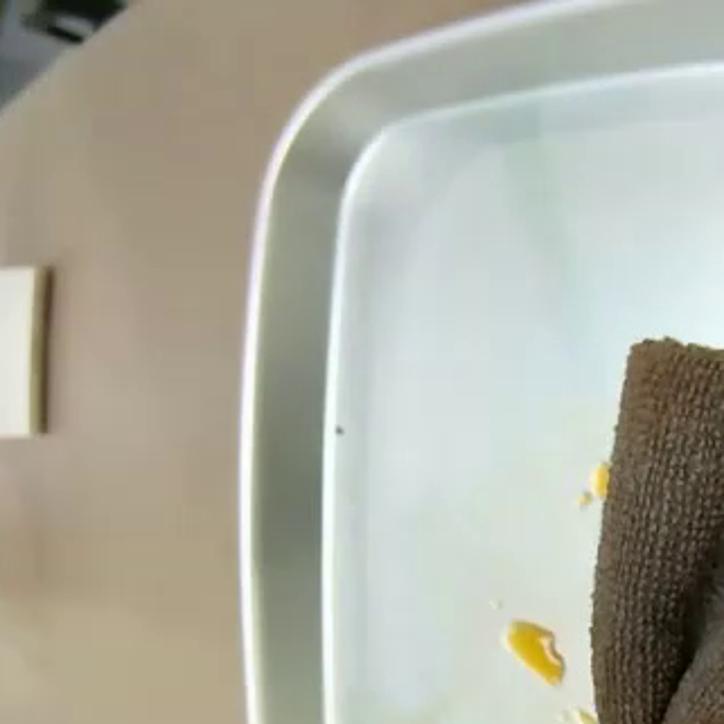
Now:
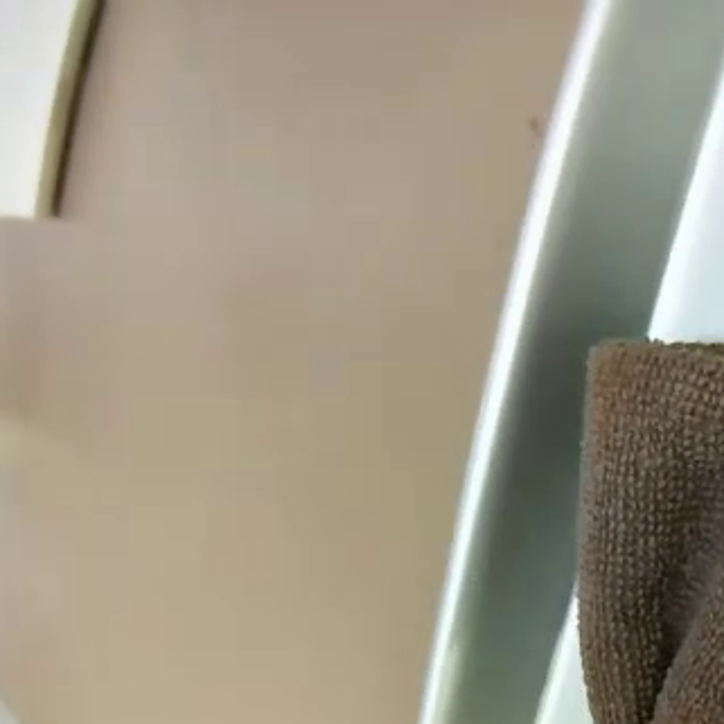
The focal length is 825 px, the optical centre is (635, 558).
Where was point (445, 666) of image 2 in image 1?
[262, 621]
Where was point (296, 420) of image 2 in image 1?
[198, 524]
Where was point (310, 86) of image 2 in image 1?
[176, 318]
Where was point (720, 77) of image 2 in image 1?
[340, 261]
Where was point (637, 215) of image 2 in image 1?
[310, 347]
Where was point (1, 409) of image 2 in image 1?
[26, 587]
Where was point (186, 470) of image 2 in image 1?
[147, 581]
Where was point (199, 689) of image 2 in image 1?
out of view
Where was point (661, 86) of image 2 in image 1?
[307, 277]
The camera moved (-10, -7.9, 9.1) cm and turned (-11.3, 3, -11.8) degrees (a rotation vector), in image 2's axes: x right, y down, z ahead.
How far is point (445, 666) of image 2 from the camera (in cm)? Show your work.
Match in image 1: (262, 621)
Lens distortion: too large to triangulate
Estimated depth ≈ 16.3 cm
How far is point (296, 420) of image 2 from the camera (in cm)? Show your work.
Match in image 1: (198, 524)
Lens distortion: too large to triangulate
Estimated depth ≈ 21.2 cm
